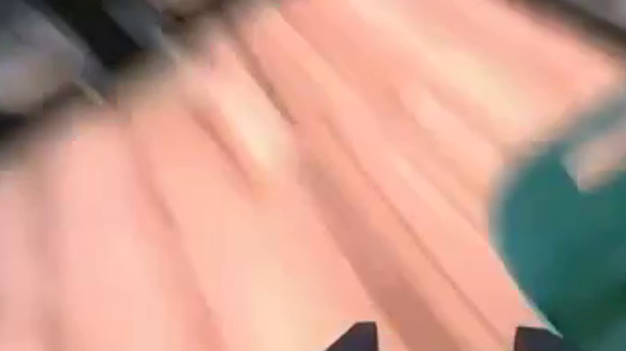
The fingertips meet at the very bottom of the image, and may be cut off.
1. If the gripper moves 100 mm in the direction it points, is it still short of the bin near (621, 275), or not? (yes/no)
yes
2. Is the bin near (621, 275) left or right of the robot hand?
right
